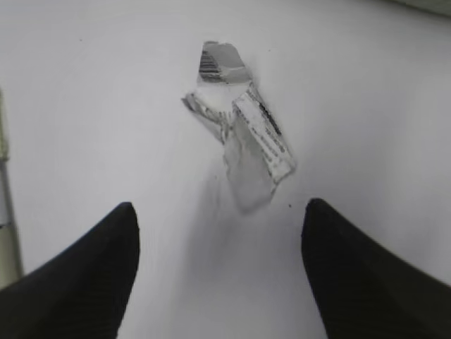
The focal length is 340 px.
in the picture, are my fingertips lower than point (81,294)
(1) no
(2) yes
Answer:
1
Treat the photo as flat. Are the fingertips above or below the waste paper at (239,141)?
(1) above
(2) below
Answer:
2
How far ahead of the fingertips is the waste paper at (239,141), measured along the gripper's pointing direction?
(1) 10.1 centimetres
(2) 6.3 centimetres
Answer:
2
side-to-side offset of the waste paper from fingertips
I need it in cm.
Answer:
1.0 centimetres to the right.
